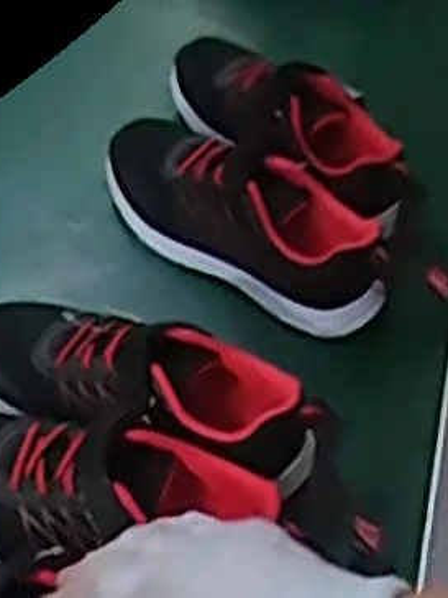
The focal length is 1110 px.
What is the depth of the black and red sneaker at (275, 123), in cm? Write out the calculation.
Edges: (175, 55), (404, 183)
True span parallel to the image plane ≈ 19.6 cm
Apparent span = √((404 - 175)² + (183 - 55)²) = 262 px
Depth = focal length × true span / apparent span = 1110 × 19.6 / 262 = 83.0 cm
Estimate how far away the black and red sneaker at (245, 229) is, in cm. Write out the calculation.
Edges: (108, 143), (386, 295)
True span parallel to the image plane ≈ 22.9 cm
Apparent span = √((386 - 108)² + (295 - 143)²) = 317 px
Depth = focal length × true span / apparent span = 1110 × 22.9 / 317 = 80.2 cm
